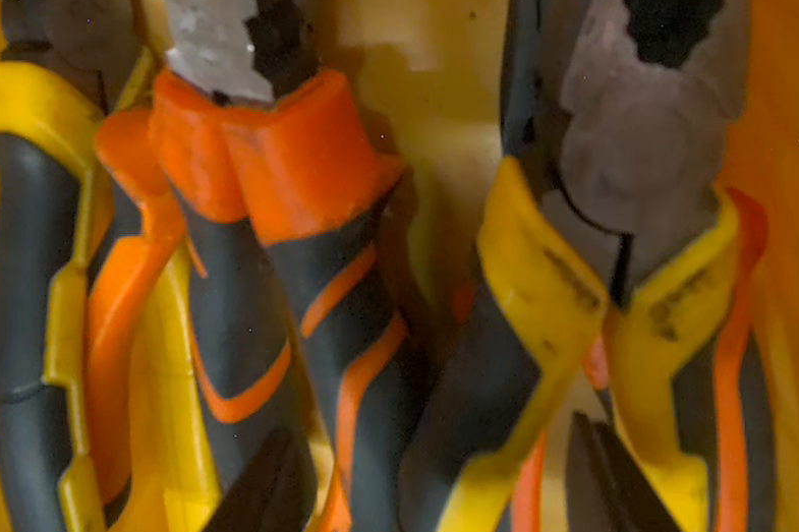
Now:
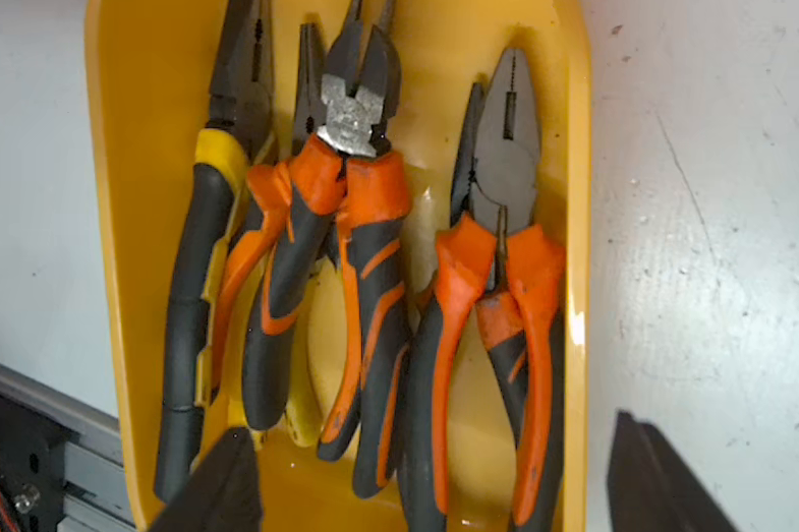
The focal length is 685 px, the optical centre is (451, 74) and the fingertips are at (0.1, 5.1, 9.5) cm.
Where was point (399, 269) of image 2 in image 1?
[384, 301]
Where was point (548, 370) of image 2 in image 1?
[742, 428]
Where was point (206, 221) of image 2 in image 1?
[30, 240]
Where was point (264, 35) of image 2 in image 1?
out of view
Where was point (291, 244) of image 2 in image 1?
[205, 263]
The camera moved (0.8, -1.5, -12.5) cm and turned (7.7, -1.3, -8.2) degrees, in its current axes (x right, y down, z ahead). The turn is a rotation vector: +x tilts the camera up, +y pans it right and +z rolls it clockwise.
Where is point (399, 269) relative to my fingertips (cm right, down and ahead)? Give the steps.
In image 1: (384, 301)
Lens distortion: small
Corrected for the turn = (384, 301) rotated by (-7.7, 1.3, 8.2) degrees = (356, 396)
Disparity in y = 396 - 269 = 127 px
Pixels from centre = 396 - 74 = 322 px
Depth = (focal length · move down - pixels from centre · move ahead) / disparity = (685 · (-1.5) - 322 · (-12.5)) / 127 = (-1027.5 - (-4025)) / 127 = 2997.5 / 127 = 23.6 cm
Right of the camera ≈ -1.8 cm
Down from the camera ≈ 6.2 cm
Offset = (right, down, depth) - fingertips = (-1.8, 6.2, 23.6) - (0.1, 5.1, 9.5) = (-1.9, 1.1, 14.1) cm
Between the fingers? no
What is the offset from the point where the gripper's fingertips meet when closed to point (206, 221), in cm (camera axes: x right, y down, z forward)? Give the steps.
In image 1: (30, 240)
Lens distortion: small
Corrected for the turn = (30, 240) rotated by (-7.7, 1.3, 8.2) degrees = (10, 274)
Disparity in x = 10 - 206 = -196 px
Pixels from centre = 10 - 451 = -441 px
Depth = (focal length · move right - pixels from centre · move ahead) / disparity = (685 · 0.8 - (-441) · (-12.5)) / (-196) = (548 - 5512.5) / (-196) = -4964.5 / (-196) = 25.3 cm
Right of the camera ≈ -9.0 cm
Down from the camera ≈ 5.0 cm
Offset = (right, down, depth) - fingertips = (-9.0, 5.0, 25.3) - (0.1, 5.1, 9.5) = (-9.1, -0.1, 15.8) cm
Between the fingers? no
